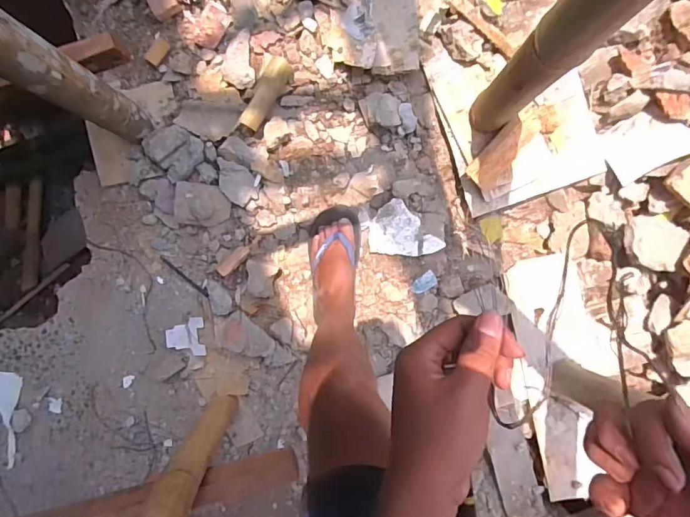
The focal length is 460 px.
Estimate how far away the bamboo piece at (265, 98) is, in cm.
92.6
